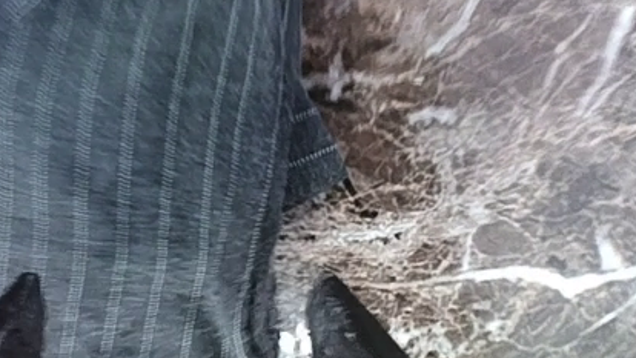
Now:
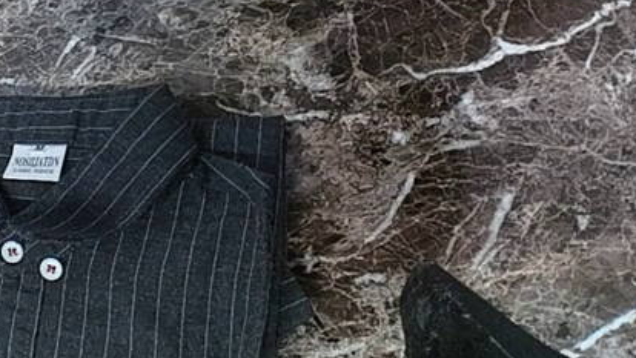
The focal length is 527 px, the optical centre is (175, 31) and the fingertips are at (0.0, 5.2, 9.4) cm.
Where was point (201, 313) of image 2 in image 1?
[154, 166]
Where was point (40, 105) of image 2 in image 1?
out of view
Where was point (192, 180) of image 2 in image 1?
out of view
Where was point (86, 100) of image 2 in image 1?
out of view
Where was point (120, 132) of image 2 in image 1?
out of view
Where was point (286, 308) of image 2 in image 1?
[300, 162]
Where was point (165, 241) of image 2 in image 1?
[94, 43]
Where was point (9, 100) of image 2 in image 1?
out of view
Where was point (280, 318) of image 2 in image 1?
[289, 181]
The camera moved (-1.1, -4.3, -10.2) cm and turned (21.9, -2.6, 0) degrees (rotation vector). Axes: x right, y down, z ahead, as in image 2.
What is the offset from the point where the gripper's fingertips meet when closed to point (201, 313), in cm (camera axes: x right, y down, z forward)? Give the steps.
Match in image 1: (154, 166)
Lens distortion: too large to triangulate
Depth ≈ 21.6 cm
Right of the camera ≈ 1.2 cm
Down from the camera ≈ 12.8 cm
Offset = (right, down, depth) − fingertips = (1.2, 12.8, 21.6) − (0.0, 5.2, 9.4) = (1.2, 7.6, 12.2) cm
Would the fingertips close on that exact spot? no
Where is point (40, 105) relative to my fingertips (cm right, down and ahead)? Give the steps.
Match in image 1: out of view, so can't triangulate
Depth ≈ 29.4 cm
Right of the camera ≈ -7.7 cm
Down from the camera ≈ 4.2 cm
Offset = (right, down, depth) − fingertips = (-7.7, 4.2, 29.4) − (0.0, 5.2, 9.4) = (-7.7, -1.0, 20.0) cm
Would the fingertips close on that exact spot? no
